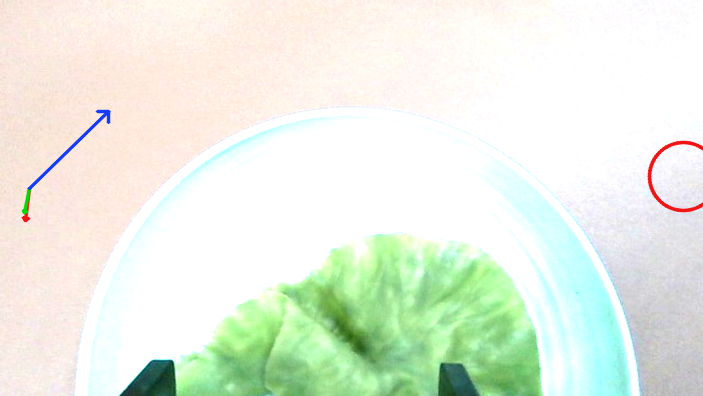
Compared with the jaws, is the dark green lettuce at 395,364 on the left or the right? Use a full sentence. Aligning the TCP with the dark green lettuce at 395,364 requires a shift to the right.
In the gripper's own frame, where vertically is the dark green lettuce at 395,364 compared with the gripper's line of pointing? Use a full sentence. The up/down move of the end effector in its own frame that lines it up with the dark green lettuce at 395,364 is 3 mm up.
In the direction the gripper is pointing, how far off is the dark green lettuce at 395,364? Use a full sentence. Moving straight along its axis, the tool tip reaches the level of the dark green lettuce at 395,364 after 12 mm.
